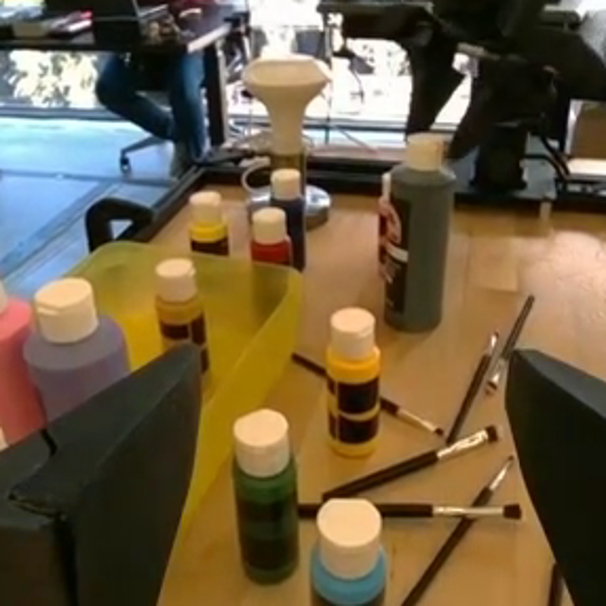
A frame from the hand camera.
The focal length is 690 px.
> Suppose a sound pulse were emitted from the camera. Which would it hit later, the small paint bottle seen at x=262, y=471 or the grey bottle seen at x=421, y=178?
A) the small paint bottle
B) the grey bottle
B
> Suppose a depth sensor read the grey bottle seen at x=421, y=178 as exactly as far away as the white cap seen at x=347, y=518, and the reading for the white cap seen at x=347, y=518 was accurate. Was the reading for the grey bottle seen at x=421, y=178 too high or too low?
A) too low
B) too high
A
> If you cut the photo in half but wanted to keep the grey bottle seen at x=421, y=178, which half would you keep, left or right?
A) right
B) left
A
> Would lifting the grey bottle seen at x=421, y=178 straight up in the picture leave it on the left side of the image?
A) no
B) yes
A
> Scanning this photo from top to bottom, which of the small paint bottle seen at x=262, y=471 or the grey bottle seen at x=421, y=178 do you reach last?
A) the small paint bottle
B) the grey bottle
A
